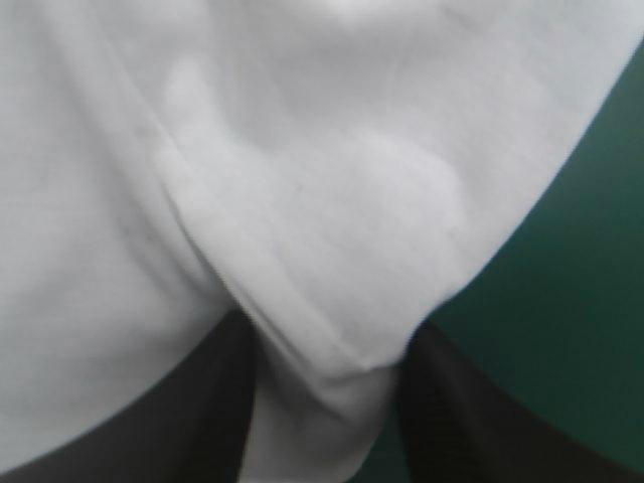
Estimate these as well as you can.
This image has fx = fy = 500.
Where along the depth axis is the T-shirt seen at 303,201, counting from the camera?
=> roughly 4.1 inches
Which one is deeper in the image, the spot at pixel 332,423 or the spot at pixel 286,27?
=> the spot at pixel 332,423
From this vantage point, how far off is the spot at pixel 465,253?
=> roughly 4.3 inches
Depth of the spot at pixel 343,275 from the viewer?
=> roughly 4.2 inches
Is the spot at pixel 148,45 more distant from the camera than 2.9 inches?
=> yes
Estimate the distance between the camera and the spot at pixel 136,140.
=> roughly 4.1 inches
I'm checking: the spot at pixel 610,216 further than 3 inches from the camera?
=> yes
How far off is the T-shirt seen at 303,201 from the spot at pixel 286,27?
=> roughly 1.3 inches
